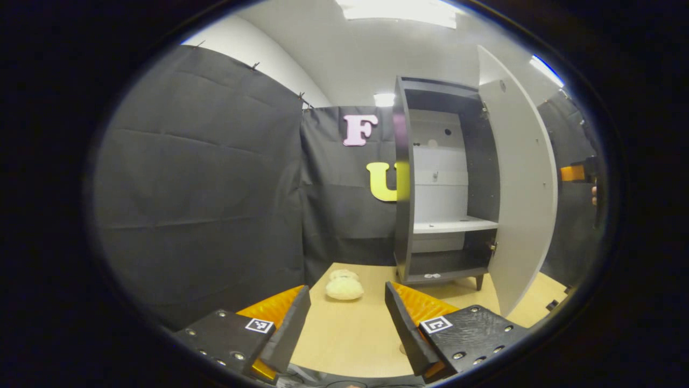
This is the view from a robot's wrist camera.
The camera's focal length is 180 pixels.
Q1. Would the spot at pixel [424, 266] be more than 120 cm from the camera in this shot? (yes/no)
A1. no

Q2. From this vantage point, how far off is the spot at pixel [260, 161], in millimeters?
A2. 852 mm

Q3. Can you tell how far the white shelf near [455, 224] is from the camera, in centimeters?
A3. 51.4 cm

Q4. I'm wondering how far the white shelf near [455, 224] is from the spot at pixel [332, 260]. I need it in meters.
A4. 0.833 m

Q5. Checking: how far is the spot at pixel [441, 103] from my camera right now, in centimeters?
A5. 58.5 cm

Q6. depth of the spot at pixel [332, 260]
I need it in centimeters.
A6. 108.6 cm

